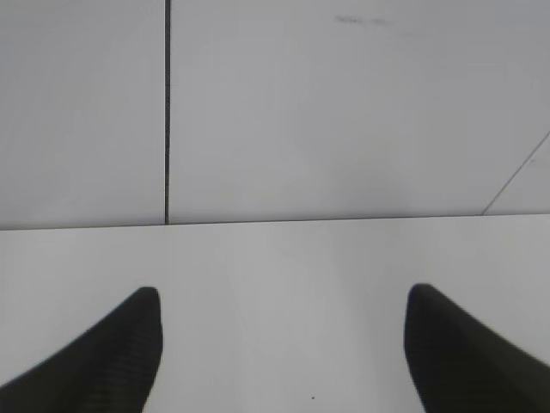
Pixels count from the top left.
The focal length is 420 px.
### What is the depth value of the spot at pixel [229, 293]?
about 16.1 in

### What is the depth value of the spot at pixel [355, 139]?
about 16.7 in

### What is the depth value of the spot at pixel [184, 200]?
about 17.5 in

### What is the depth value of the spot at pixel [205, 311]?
about 15.4 in

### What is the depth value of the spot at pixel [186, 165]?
about 16.2 in

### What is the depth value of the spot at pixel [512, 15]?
about 13.9 in

